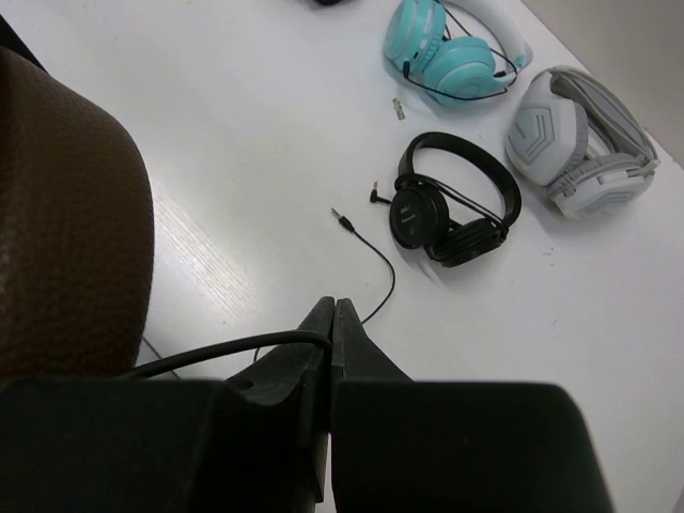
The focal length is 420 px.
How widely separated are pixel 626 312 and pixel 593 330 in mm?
61

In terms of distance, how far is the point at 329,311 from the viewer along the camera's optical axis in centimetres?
12.7

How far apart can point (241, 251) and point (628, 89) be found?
60.2 centimetres

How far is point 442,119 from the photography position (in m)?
0.536

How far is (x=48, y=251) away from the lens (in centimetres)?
7.8

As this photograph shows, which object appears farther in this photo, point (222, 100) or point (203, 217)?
point (222, 100)

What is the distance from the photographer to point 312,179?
1.530ft

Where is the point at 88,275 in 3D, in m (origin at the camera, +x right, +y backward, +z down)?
(-0.053, -0.084, 0.004)

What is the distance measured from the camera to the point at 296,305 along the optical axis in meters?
0.423

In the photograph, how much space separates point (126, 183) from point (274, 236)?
1.108ft

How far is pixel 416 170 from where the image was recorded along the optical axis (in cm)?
50.3

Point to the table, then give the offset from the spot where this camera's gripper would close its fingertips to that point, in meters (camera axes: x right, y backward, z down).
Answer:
[383,280], offset (0.040, -0.305, 0.010)

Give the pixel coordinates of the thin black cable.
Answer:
(247, 346)

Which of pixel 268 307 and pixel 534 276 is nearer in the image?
pixel 268 307

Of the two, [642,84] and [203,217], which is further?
[642,84]

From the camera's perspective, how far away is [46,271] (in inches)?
3.01

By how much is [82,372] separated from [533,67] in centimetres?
67.7

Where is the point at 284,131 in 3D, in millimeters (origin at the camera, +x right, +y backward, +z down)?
(-75, -474, -137)

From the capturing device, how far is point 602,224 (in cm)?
55.4
